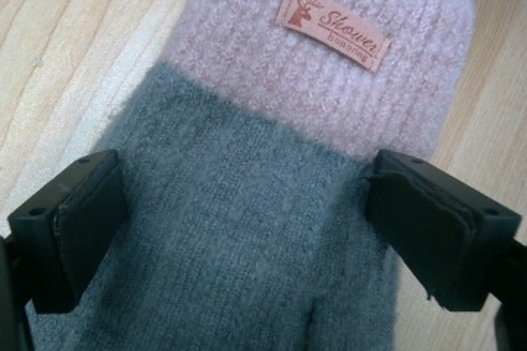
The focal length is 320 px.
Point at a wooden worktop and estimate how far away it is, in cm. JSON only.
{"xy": [3, 95], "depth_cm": 11.5}
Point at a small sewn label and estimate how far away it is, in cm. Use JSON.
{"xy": [333, 32], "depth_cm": 9.0}
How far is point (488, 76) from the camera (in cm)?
12.6
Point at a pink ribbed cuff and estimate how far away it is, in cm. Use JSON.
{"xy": [325, 88], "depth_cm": 8.9}
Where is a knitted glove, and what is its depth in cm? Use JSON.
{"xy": [259, 242], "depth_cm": 8.4}
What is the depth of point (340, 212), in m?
0.087
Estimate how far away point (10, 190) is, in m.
0.108
